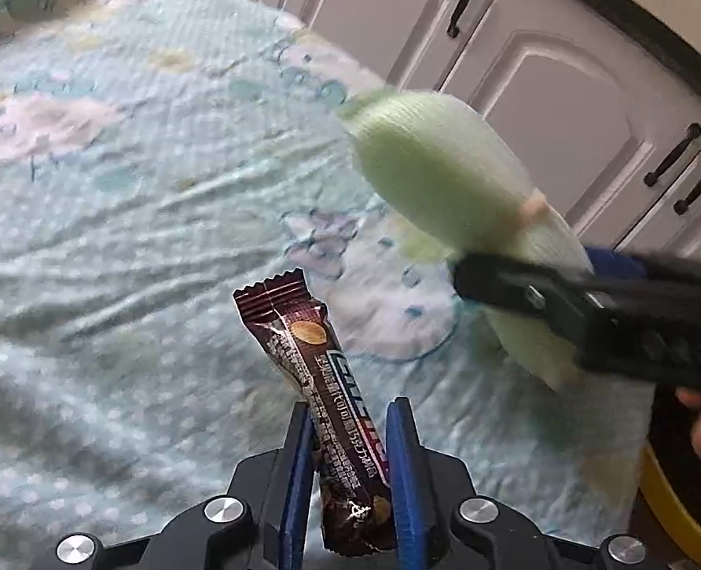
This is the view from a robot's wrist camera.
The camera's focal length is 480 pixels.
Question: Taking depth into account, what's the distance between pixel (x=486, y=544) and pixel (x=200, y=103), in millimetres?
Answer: about 226 millimetres

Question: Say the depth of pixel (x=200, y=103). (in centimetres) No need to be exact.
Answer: about 22 centimetres

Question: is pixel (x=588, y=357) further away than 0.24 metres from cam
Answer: no

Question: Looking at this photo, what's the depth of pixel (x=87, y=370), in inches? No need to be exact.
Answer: about 5 inches

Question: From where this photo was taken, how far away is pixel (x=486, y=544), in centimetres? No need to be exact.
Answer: about 7 centimetres

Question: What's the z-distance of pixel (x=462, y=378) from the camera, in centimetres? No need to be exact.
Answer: about 17 centimetres

